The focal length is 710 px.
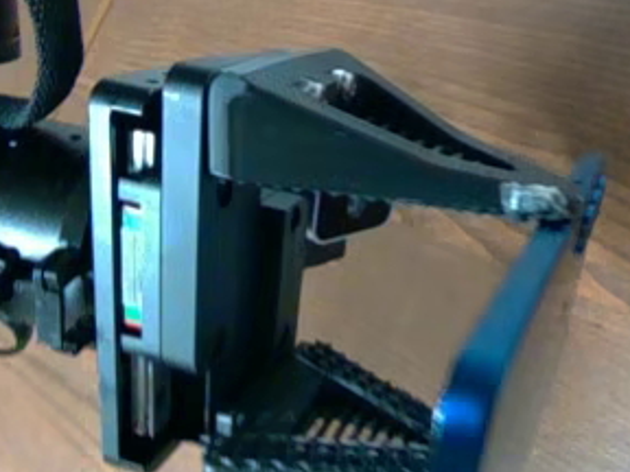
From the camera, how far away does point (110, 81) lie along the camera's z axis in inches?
5.95

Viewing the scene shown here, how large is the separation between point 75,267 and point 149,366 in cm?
2.9

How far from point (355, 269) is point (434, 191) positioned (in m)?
0.32

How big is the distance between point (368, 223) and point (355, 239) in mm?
201

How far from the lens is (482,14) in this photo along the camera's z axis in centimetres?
45.8

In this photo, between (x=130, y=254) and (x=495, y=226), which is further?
(x=495, y=226)

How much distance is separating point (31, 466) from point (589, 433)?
1.645 feet

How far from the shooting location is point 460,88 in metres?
0.45

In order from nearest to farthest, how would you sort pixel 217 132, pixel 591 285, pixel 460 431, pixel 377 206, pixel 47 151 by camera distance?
pixel 460 431 < pixel 217 132 < pixel 47 151 < pixel 377 206 < pixel 591 285

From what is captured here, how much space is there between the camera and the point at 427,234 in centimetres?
43.0

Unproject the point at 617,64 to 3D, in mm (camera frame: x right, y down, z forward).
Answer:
(168, -96, 379)

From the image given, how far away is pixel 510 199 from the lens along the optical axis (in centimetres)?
14.5

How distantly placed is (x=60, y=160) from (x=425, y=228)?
11.13 inches

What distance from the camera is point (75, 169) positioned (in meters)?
0.18

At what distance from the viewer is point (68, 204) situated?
0.575ft

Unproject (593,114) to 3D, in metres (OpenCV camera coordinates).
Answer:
(0.154, -0.068, 0.379)

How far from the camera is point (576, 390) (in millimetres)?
336

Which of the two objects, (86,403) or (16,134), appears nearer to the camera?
(16,134)

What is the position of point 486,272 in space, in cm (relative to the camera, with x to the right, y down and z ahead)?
(9.8, 2.0, 39.3)

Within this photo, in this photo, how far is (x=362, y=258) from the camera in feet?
1.51

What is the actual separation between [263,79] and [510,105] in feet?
1.01

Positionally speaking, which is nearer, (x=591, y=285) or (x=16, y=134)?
(x=16, y=134)

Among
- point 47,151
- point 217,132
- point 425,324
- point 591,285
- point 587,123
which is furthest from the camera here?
point 425,324
